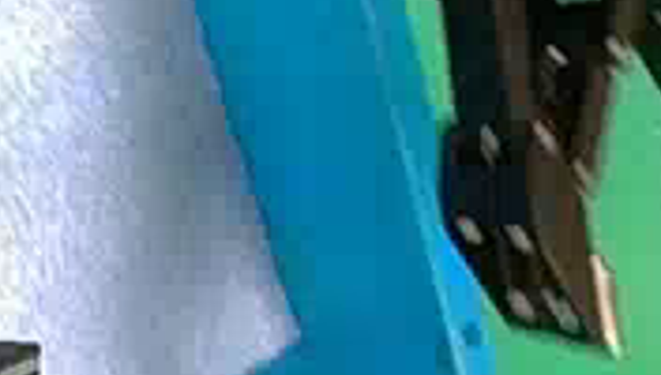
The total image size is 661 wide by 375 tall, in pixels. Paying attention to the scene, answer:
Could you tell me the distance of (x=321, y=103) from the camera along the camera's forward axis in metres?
0.285

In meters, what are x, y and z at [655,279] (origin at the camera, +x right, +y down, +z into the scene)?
(0.220, 0.062, 0.536)

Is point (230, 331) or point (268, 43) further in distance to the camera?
point (230, 331)

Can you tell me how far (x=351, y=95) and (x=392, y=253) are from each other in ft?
0.189

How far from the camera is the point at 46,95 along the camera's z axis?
287mm

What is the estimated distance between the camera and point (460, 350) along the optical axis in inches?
11.21

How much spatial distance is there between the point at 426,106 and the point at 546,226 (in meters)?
0.111

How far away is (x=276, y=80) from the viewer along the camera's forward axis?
0.299 m

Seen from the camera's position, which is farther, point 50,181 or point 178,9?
point 178,9

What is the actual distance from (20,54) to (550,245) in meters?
0.197

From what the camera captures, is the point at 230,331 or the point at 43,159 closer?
the point at 43,159

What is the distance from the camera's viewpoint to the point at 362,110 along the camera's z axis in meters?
0.270

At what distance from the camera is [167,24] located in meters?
0.313

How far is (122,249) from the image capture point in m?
0.307

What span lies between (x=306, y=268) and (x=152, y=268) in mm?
60

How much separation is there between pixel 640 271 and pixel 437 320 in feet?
0.969

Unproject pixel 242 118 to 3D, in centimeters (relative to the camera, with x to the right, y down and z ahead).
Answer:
(-3.4, -2.8, 32.4)

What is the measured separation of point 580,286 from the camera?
0.563 feet

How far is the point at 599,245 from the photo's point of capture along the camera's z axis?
1.628 ft

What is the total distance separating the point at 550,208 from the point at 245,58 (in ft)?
0.562

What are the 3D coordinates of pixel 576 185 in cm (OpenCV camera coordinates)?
(5.2, 0.0, 16.7)
